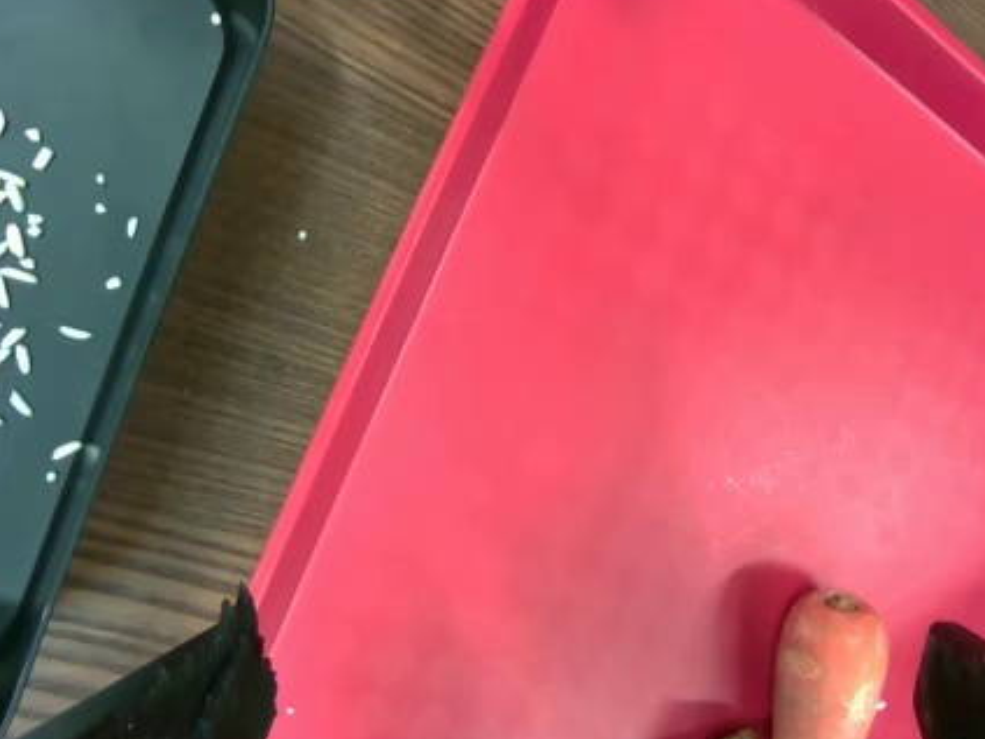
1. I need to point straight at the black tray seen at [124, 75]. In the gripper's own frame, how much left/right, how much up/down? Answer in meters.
Move 0.10 meters to the left and 0.06 meters up.
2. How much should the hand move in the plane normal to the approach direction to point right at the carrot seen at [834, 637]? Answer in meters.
The sideways and vertical offset from the gripper's axis to the carrot seen at [834, 637] is 0.08 meters to the right and 0.10 meters down.
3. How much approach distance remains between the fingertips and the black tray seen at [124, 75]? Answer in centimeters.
Close to 11 centimeters.
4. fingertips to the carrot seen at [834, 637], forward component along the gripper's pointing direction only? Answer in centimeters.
About 11 centimeters along the axis.
